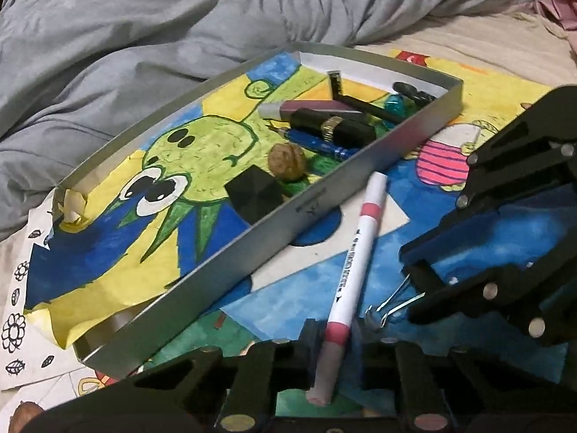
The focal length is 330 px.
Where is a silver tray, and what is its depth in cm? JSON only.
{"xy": [331, 205], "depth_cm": 21.5}
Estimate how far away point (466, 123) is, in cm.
26.6
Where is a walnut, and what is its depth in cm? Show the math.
Position in the image: (287, 161)
Opposite edges: (283, 142), (290, 182)
Size in the image = √((290 − 283)² + (182 − 142)²) = 41 px
Physical size ≈ 3.0 cm
Depth = focal length × physical size / size in the image = 330 × 3.0 / 41 = 24.1 cm
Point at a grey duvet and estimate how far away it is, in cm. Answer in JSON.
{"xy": [199, 11], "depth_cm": 32.1}
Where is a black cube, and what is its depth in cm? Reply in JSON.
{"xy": [252, 192], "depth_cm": 21.4}
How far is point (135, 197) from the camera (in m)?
0.270
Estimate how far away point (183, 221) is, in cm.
23.8
